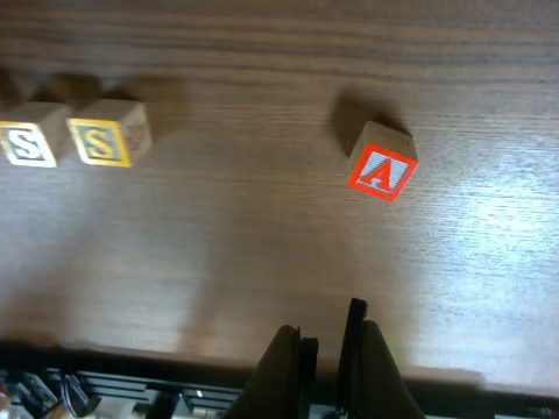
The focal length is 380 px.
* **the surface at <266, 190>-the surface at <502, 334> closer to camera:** surface at <266, 190>
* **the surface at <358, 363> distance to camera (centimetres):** 6.9
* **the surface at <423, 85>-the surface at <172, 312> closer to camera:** surface at <423, 85>
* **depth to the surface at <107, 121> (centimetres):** 22.0
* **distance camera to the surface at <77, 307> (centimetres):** 39.5
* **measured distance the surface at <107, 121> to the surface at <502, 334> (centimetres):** 34.1
